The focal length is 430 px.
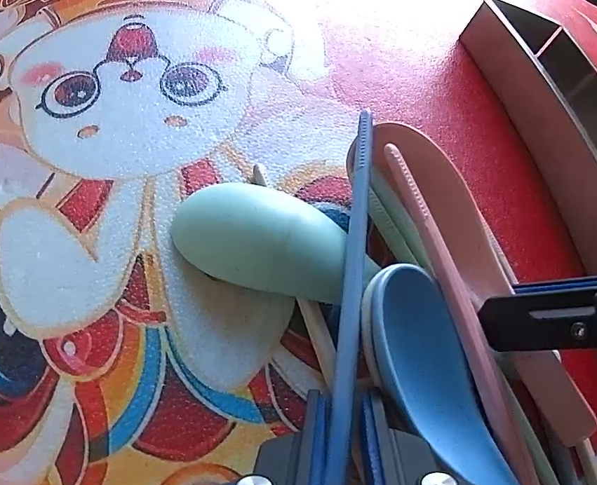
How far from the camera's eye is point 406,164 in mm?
157

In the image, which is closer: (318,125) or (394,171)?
(394,171)

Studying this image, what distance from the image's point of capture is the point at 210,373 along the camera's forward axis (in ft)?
0.408

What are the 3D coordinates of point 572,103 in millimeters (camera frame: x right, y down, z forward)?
(199, -112, 265)

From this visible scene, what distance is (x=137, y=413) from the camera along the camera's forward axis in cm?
11.3

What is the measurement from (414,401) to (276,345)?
47mm

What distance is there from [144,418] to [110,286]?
4.3 centimetres

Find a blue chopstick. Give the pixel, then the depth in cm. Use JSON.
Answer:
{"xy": [351, 269], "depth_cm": 12.8}

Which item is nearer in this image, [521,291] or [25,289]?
[25,289]

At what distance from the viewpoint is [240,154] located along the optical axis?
167 millimetres

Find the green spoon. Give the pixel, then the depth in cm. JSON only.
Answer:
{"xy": [250, 241], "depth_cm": 13.1}

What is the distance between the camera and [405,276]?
0.411 ft

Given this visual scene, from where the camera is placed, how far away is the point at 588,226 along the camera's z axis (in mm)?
185

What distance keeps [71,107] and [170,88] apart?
0.144ft

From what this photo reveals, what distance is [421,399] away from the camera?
0.112 m

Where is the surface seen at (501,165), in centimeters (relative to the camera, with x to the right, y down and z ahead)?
(10.6, -4.4, 20.9)

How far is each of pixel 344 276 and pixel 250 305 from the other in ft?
0.107

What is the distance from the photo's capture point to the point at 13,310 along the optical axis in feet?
0.382

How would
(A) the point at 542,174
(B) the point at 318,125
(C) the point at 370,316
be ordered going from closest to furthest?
(C) the point at 370,316, (B) the point at 318,125, (A) the point at 542,174
